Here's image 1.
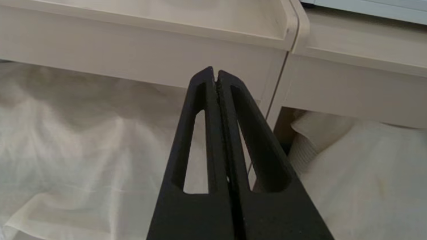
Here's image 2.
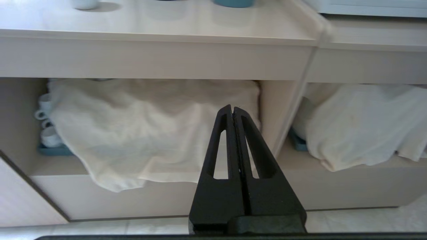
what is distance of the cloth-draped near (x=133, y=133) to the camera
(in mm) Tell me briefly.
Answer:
Approximately 736 mm.
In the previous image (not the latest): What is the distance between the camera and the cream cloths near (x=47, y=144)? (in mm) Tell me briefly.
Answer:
751 mm, roughly.
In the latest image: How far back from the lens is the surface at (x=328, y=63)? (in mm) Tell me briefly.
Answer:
Approximately 497 mm.
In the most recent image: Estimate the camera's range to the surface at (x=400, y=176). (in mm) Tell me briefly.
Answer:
Approximately 912 mm.
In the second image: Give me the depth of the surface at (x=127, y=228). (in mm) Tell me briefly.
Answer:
1000 mm from the camera.
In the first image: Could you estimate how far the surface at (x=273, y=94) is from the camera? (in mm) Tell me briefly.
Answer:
About 570 mm from the camera.
